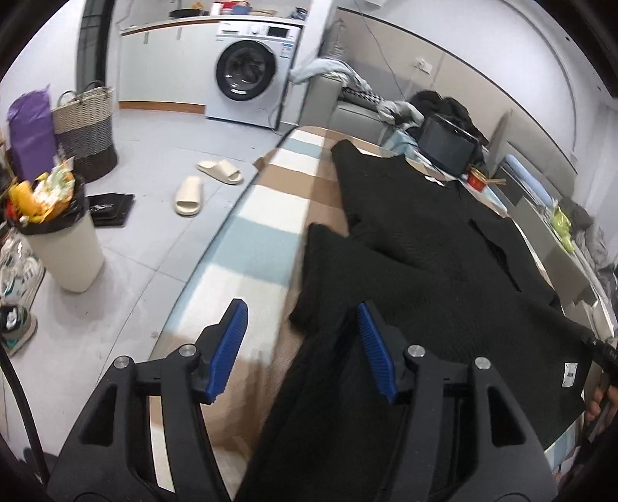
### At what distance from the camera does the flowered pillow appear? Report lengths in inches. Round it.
no flowered pillow in view

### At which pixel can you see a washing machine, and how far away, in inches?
column 249, row 73, 57 inches

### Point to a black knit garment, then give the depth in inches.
column 432, row 263, 8 inches

